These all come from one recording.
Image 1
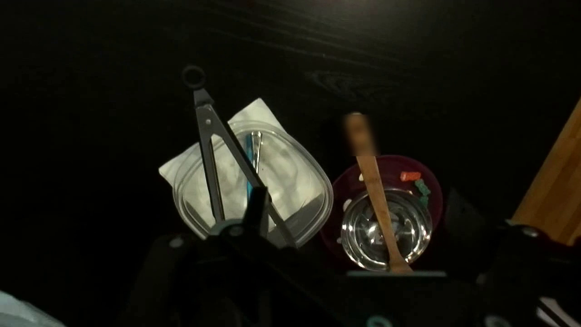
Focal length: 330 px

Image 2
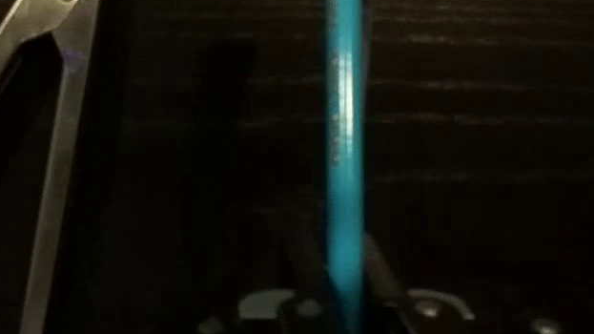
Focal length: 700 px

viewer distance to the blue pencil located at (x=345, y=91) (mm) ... 161
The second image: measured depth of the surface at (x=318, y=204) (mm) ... 241
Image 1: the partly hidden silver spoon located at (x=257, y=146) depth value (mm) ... 432
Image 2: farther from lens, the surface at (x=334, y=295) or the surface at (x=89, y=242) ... surface at (x=89, y=242)
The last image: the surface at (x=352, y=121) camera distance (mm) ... 160
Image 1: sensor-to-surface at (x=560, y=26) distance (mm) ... 438
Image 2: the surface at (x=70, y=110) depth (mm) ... 219
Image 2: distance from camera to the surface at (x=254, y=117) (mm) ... 233
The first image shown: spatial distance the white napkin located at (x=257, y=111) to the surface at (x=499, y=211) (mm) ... 416
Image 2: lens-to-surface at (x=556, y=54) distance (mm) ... 244
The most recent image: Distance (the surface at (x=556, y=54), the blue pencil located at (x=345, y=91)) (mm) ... 112
